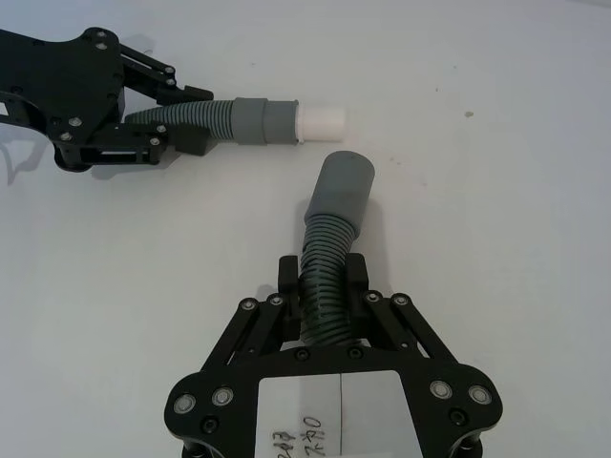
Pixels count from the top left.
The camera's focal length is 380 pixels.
Is the point at (299, 405) or is the point at (326, 171) the farther one from the camera?
That would be the point at (326, 171).
Tell me how far into the scene the point at (562, 434) sits, measured from the camera. Use centimeters.
Close to 13.0 centimetres.
What's the straight distance from the point at (326, 171) over to the point at (299, 405) in centimeters?
I get 11.3 centimetres.
I want to know how far the point at (178, 296) is from the camera. Use centimeters.
The depth is 17.3 centimetres.
depth of the point at (558, 389)
Use centimeters.
Close to 13.6 centimetres.
What's the camera's distance to the point at (342, 246) in centimeters?
16.8 centimetres.
Estimate the real-world distance between the point at (178, 296) and the point at (480, 32). Use centimeters.
About 23.8 centimetres.
So how far away from us is the point at (480, 32) in this picture in centimeters?
It's 23.4 centimetres away.
